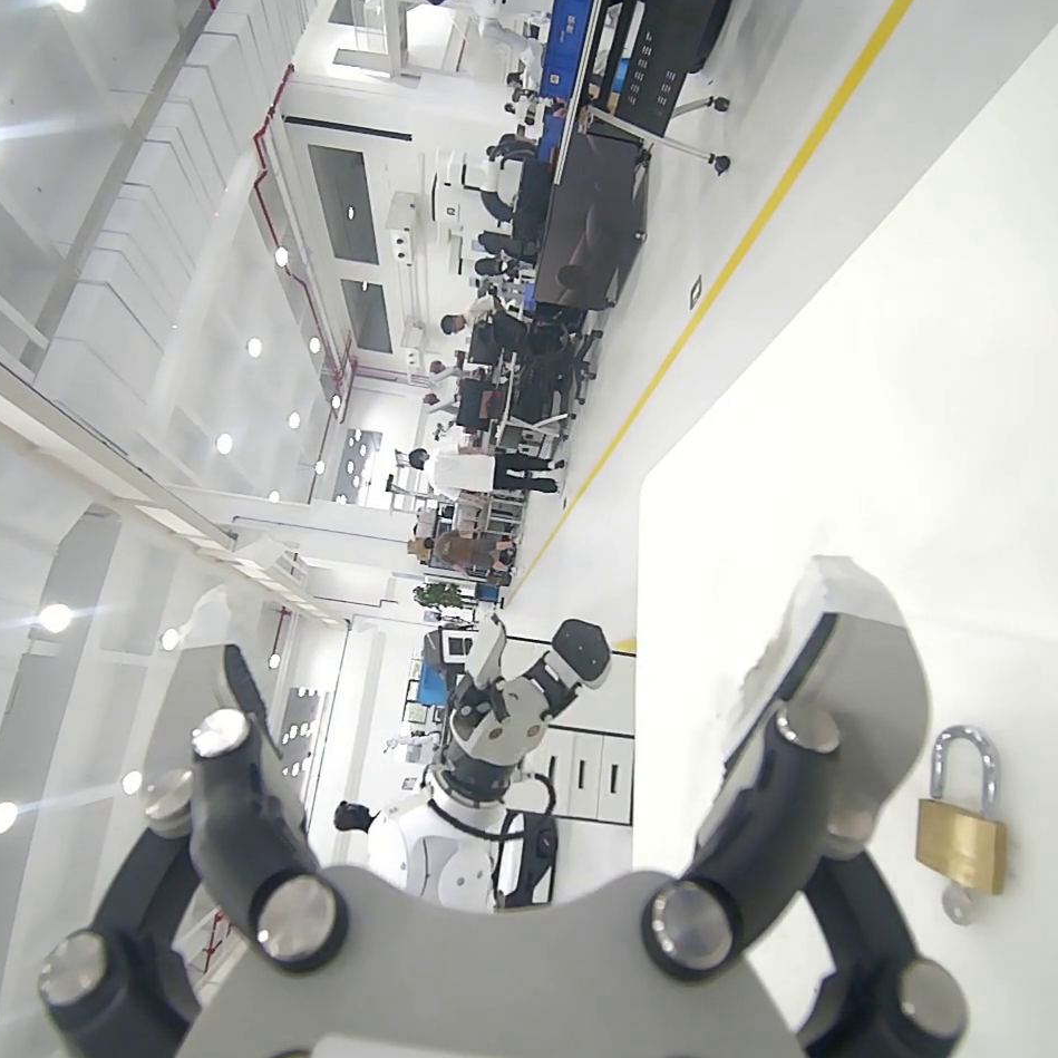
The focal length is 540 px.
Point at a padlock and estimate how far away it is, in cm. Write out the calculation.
Location: (962, 844)
Edges: (960, 885), (967, 726)
Apparent size = sqrt((967 - 960)^2 + (885 - 726)^2) = 159 px
Physical size: about 7.9 cm
Depth = focal length * physical size / apparent size = 540 * 7.9 / 159 = 26.8 cm
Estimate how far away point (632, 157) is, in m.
3.657
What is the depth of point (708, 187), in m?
2.567
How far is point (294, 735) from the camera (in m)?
6.588
